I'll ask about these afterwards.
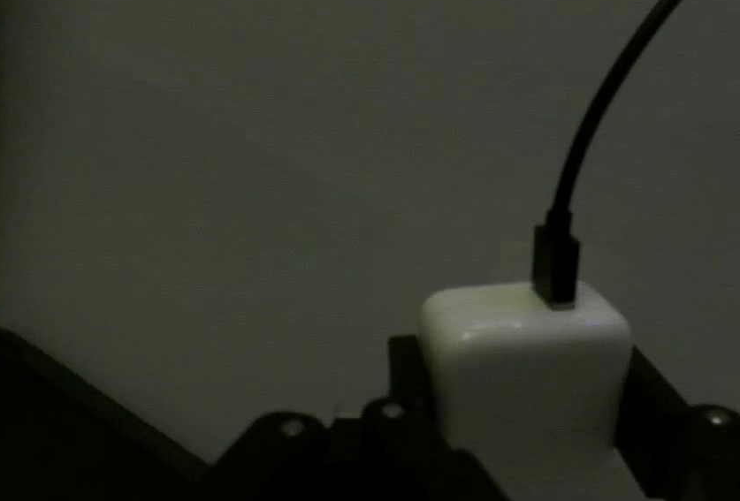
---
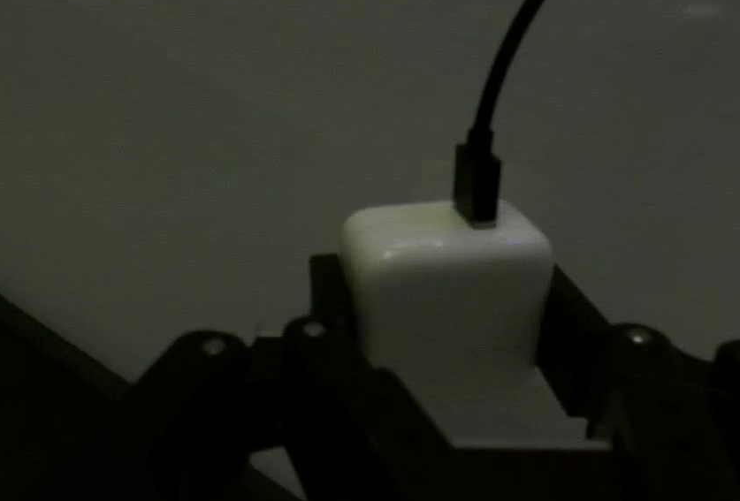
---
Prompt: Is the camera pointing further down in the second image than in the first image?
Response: yes

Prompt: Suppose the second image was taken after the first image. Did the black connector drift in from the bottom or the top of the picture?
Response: the bottom

